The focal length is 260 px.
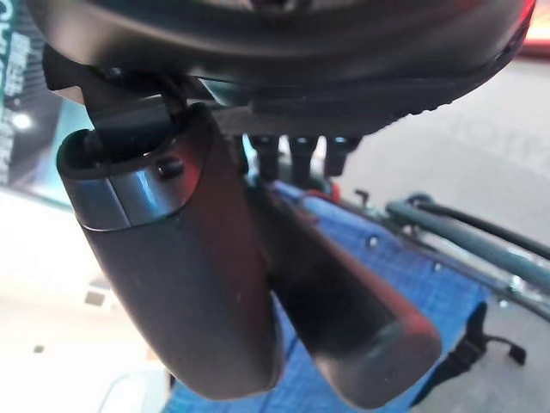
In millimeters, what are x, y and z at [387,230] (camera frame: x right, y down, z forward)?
(111, 15, 255)

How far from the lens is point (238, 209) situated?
0.226 ft

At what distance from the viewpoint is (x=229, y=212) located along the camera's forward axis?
0.215 feet

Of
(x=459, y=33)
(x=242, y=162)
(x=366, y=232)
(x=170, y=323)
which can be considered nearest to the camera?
(x=459, y=33)

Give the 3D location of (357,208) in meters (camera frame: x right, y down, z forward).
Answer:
(0.083, -0.006, 0.257)

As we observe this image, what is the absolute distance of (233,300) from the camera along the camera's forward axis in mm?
68

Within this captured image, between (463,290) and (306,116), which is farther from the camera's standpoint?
(463,290)

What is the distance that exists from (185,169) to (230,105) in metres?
0.026

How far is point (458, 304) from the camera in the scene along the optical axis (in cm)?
29.2

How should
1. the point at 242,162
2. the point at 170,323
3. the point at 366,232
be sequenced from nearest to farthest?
the point at 170,323 < the point at 242,162 < the point at 366,232

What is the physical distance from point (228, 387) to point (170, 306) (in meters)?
0.035

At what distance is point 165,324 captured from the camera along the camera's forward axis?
0.067m

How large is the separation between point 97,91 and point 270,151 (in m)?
0.086

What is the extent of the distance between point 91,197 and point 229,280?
0.035 m

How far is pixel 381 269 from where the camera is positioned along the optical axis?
0.253 meters

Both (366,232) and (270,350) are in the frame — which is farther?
(366,232)

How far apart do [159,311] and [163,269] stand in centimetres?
1.3

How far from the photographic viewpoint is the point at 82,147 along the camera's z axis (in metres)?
0.059

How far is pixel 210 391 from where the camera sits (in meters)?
0.079

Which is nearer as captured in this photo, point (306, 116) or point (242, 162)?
point (306, 116)

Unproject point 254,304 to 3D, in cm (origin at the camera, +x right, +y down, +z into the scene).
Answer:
(-0.6, 2.6, 7.4)

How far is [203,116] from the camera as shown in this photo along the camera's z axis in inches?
2.44
